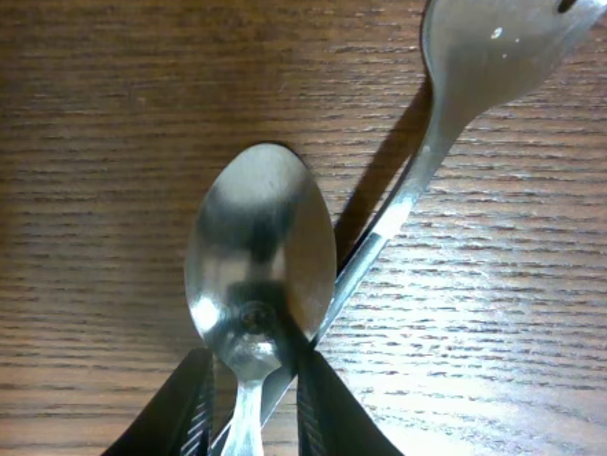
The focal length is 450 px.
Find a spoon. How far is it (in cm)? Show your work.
Location: (261, 249)
Endpoints: (187, 300), (330, 300)
Apparent size = 330 - 187 = 143 px
Actual size ≈ 2.9 cm
Distance from the camera = focal length * actual size / apparent size = 450 * 2.9 / 143 = 9.1 cm
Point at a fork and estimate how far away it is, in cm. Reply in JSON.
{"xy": [515, 10], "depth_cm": 7.2}
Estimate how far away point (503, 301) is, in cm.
9.5
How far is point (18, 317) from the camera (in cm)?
9.8
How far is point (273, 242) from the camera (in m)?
0.086
